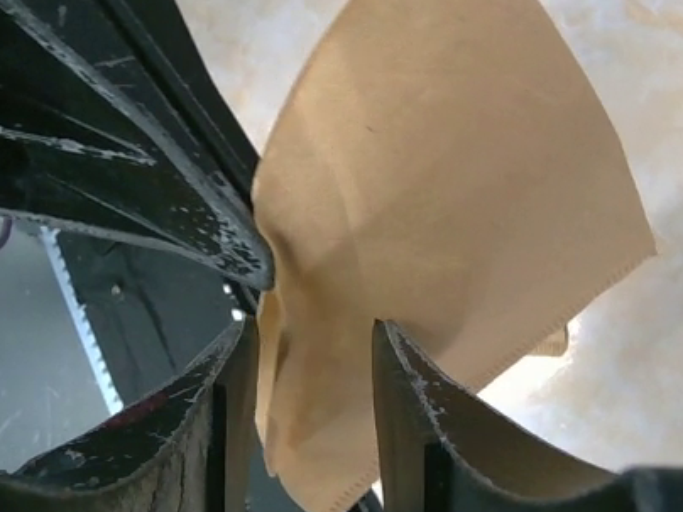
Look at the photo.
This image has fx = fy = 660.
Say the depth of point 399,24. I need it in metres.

It's about 0.12 metres away.

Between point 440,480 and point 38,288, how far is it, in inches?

I get 19 inches.

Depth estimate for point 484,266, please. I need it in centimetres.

14 centimetres, roughly.

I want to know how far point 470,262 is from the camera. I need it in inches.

I'd say 6 inches.

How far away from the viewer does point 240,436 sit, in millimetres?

Depth: 105 millimetres.

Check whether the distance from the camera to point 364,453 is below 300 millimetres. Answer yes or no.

yes

